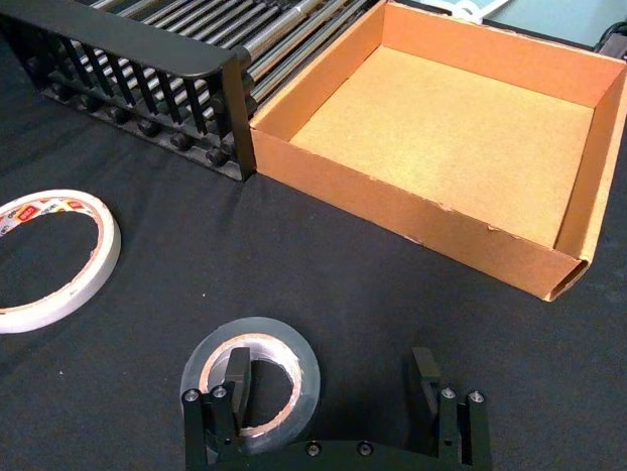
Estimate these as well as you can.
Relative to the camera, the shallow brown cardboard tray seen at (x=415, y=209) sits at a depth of 219 mm.
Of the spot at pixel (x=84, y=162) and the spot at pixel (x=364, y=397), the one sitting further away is the spot at pixel (x=84, y=162).
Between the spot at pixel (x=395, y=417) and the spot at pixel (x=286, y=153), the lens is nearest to the spot at pixel (x=395, y=417).
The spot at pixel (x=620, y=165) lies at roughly 273 mm from the camera.
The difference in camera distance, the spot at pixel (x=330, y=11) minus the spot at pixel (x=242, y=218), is 40 mm.
